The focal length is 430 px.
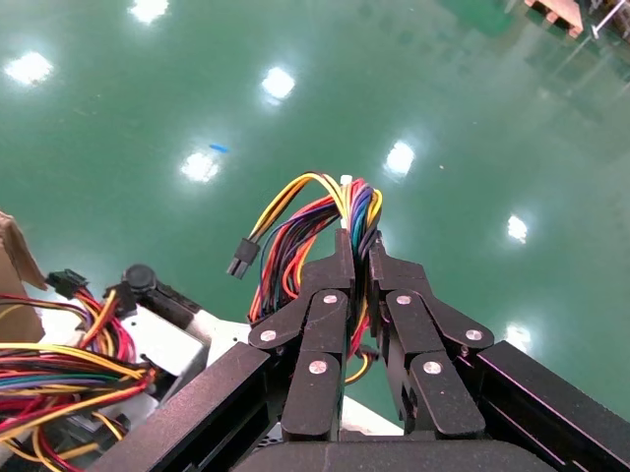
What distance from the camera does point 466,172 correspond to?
87.23 inches

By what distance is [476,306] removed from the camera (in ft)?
5.536

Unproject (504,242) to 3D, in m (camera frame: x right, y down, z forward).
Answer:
(0.893, 0.030, 1.986)

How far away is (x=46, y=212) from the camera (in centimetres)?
127.4

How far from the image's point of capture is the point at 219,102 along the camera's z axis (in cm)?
183.6

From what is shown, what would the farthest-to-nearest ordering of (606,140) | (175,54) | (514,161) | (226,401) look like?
(606,140), (514,161), (175,54), (226,401)

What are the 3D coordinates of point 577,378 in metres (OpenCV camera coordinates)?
(1.037, 0.562, 1.640)

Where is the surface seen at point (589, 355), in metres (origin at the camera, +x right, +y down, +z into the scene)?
(1.149, 0.501, 1.738)

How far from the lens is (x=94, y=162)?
1435mm

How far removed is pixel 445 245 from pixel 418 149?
59.7 cm

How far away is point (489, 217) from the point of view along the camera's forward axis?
206.1 centimetres

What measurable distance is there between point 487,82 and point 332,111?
149.7 cm

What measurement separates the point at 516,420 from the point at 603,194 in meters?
3.139

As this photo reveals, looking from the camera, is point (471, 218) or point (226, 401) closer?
point (226, 401)

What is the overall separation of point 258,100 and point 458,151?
109.9 cm

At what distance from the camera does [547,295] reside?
1.874m

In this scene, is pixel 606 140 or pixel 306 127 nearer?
pixel 306 127

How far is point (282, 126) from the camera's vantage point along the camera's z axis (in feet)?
6.242

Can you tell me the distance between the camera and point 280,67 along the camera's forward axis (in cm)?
215.4

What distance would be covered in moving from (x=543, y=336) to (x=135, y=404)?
1806mm

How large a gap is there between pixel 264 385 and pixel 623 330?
2351 millimetres

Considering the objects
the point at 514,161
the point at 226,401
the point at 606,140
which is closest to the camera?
the point at 226,401

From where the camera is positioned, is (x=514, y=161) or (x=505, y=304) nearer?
(x=505, y=304)
